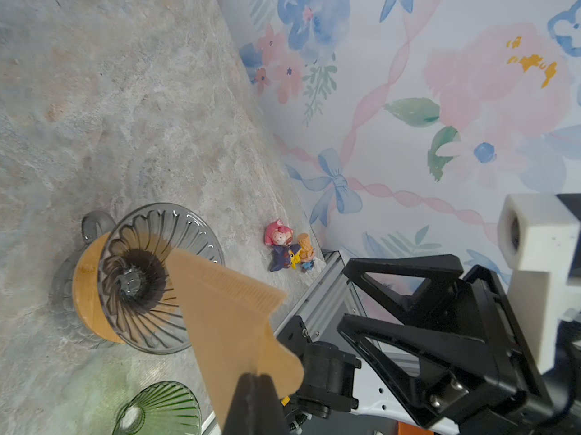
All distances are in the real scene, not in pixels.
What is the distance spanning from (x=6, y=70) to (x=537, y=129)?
686 mm

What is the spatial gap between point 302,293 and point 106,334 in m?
0.418

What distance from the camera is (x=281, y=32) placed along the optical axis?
0.612 metres

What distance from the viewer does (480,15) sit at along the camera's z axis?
1.493ft

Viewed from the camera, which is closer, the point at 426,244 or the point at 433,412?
the point at 433,412

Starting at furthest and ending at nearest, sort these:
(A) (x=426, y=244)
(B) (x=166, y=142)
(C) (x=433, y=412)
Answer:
(A) (x=426, y=244) → (B) (x=166, y=142) → (C) (x=433, y=412)

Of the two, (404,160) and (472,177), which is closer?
(472,177)

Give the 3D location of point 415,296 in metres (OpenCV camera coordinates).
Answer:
(0.096, 0.058, 0.251)

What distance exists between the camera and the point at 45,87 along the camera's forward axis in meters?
0.331

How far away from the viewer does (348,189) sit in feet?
2.202

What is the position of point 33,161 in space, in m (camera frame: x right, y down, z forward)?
(-0.288, -0.058, 0.310)

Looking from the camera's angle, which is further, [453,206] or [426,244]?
[426,244]

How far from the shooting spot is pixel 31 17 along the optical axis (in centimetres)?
33.3

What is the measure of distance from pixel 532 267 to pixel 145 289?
0.292 meters

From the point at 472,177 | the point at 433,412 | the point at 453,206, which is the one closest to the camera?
the point at 433,412

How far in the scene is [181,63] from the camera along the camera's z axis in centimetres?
49.3

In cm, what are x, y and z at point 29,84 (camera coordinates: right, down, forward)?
(-30.3, -14.4, 31.9)

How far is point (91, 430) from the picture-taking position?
30.9 cm

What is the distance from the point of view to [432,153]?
1.829 feet

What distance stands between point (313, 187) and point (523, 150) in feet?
1.220

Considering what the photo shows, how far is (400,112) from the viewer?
55.8 cm

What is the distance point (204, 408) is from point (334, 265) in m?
0.405

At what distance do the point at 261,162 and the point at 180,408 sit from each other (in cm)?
41.0
